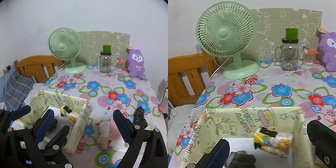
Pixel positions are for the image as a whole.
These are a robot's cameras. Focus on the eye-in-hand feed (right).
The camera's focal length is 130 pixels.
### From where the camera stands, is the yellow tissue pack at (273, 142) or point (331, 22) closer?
The yellow tissue pack at (273, 142).

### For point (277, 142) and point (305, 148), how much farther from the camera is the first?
Approx. 5.7 centimeters.

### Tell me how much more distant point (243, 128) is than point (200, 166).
Approx. 17.6 centimeters.

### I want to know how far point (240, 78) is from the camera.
Approx. 53.2 centimeters.

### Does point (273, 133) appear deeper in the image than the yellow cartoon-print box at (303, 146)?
Yes.

